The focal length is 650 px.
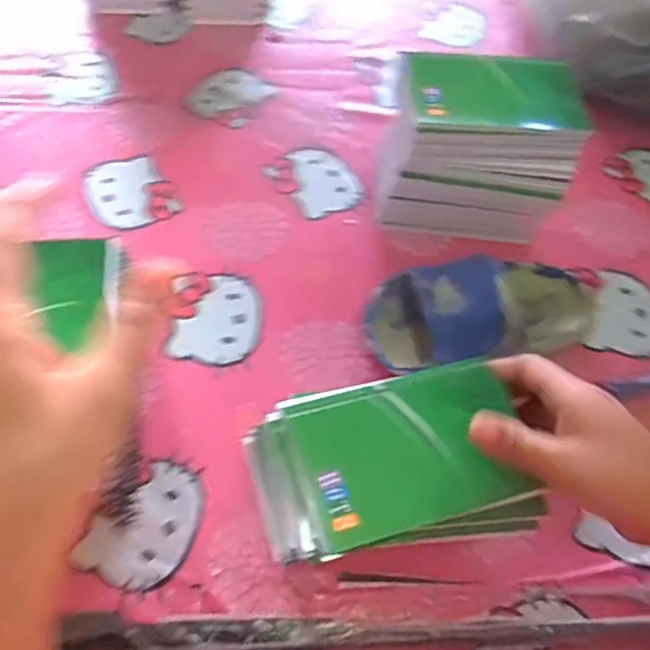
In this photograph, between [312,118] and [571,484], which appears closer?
[571,484]

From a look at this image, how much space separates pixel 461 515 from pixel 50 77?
528 mm

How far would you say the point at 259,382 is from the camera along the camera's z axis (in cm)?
47.3

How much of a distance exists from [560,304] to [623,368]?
0.204ft

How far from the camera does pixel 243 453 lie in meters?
0.445

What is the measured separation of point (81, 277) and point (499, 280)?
0.288 metres

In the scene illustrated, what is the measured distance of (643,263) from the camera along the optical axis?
1.912 ft

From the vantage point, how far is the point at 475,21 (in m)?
0.707

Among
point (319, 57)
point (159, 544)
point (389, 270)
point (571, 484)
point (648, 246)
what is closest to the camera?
point (571, 484)

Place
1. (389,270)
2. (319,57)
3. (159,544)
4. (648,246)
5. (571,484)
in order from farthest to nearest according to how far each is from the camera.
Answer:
(319,57), (648,246), (389,270), (159,544), (571,484)

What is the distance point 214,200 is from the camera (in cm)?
54.2

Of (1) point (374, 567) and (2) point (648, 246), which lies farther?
(2) point (648, 246)

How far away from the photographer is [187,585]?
1.314 feet

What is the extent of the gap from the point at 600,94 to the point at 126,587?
588 millimetres

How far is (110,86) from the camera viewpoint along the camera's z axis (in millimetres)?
597

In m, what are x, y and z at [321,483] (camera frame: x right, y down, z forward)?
(-0.004, 0.084, 0.365)

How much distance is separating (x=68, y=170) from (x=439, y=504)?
15.68 inches

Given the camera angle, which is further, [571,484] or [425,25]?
[425,25]

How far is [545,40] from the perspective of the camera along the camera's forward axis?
64.6 cm

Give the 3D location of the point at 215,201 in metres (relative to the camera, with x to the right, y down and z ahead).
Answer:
(-0.095, -0.106, 0.542)

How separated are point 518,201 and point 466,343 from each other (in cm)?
13.7

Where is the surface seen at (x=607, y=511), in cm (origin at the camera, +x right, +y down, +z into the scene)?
(14.1, 9.2, 36.4)

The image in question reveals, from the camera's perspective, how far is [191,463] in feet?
1.437
